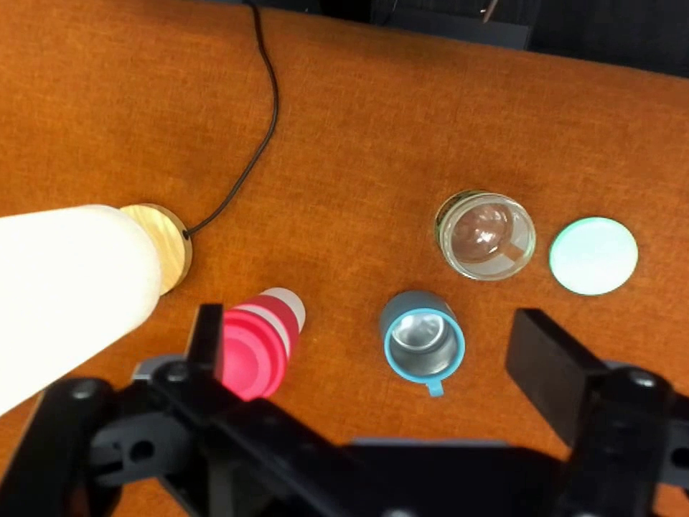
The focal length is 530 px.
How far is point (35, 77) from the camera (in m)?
0.696
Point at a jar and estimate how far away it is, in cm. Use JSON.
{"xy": [484, 235], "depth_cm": 52.9}
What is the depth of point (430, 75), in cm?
59.5
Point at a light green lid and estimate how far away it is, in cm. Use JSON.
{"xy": [594, 256], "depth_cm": 57.3}
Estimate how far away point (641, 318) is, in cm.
58.8
